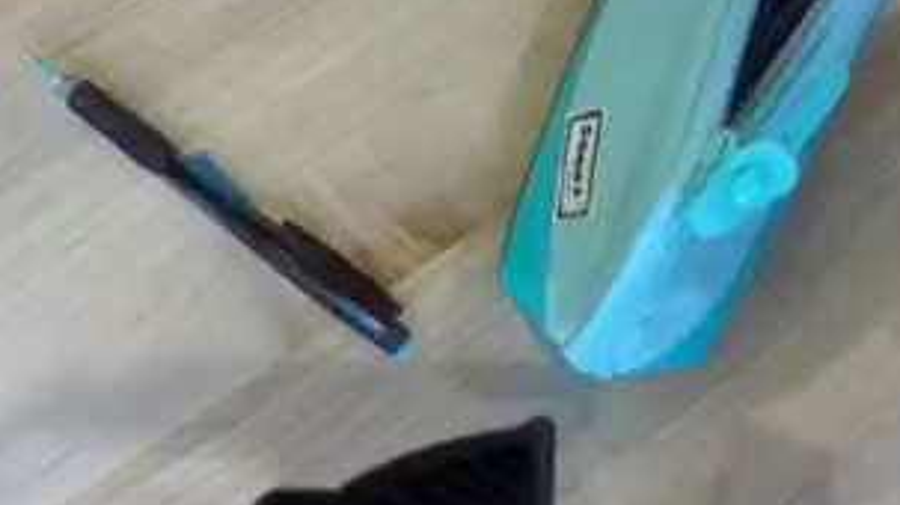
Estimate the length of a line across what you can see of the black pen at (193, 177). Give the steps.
True size ~ 14.7 cm
Opposite edges: (32, 56), (407, 338)
Apparent size = sqrt((407 - 32)**2 + (338 - 56)**2) = 469 px
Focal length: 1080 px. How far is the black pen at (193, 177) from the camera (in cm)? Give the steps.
Depth = focal length * true size / apparent size = 1080 * 14.7 / 469 = 33.9 cm
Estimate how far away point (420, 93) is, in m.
0.367
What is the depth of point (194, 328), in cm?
34.4
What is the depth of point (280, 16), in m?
0.359
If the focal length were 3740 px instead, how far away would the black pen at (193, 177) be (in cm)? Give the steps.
Depth = focal length * true size / apparent size = 3740 * 14.7 / 469 = 117.2 cm
